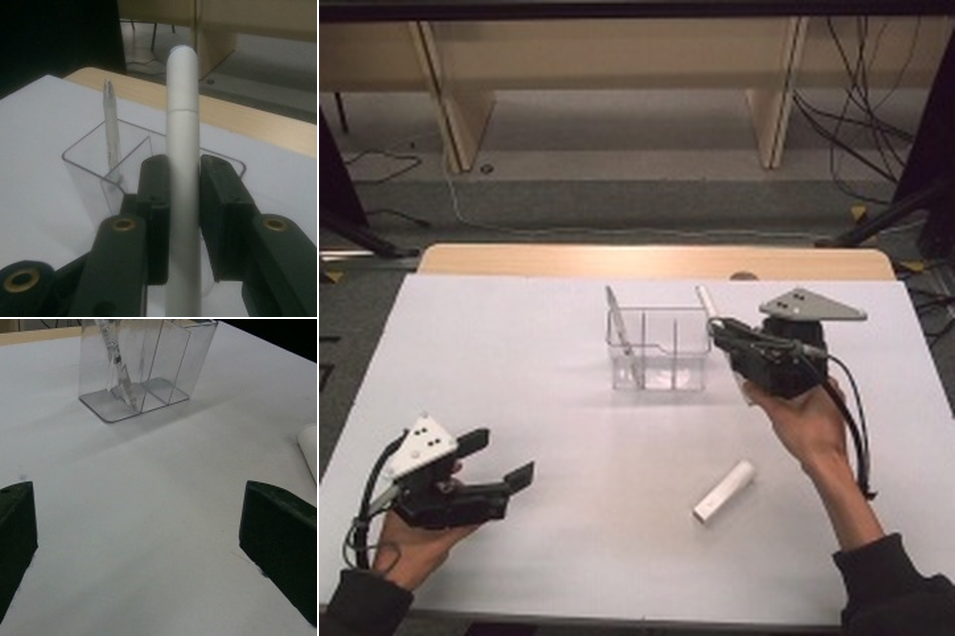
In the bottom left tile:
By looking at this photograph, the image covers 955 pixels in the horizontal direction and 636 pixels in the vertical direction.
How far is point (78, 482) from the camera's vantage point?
218mm

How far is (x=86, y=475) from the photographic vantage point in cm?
22.5

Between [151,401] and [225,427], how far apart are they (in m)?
0.09

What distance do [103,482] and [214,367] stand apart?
1.004 ft

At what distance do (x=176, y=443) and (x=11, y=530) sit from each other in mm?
225

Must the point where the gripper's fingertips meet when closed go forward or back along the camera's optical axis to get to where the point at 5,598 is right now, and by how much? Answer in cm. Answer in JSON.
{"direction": "back", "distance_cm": 4.7}

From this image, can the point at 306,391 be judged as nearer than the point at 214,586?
No

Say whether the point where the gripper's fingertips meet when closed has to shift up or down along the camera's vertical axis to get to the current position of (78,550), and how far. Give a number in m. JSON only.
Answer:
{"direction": "down", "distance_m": 0.039}

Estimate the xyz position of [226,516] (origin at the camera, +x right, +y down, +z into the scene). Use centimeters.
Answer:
(5.1, 3.0, 23.1)

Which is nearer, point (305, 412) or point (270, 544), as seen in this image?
point (270, 544)

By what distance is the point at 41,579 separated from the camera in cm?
15.7

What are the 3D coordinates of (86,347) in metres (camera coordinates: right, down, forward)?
(-0.067, -0.120, 0.258)

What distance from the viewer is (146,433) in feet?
0.94

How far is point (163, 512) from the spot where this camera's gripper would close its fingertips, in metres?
0.11

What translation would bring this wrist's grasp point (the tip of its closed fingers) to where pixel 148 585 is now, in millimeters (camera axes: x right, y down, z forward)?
(1, 57, 60)

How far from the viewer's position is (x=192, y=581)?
18.3cm

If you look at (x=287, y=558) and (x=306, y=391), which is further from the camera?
(x=306, y=391)

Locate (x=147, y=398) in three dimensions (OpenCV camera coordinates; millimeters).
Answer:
(-12, -80, 295)

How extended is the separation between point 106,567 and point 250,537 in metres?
0.10

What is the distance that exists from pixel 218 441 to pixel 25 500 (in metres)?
0.25

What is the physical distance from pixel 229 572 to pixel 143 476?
9.6 centimetres

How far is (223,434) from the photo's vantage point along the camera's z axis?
12.43 inches

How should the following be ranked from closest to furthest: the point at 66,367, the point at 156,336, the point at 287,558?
the point at 287,558
the point at 156,336
the point at 66,367

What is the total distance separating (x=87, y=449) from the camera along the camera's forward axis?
248 mm

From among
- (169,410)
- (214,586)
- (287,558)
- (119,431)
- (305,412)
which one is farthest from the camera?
(305,412)

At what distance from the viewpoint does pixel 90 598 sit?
158mm

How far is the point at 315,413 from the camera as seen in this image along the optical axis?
399 millimetres
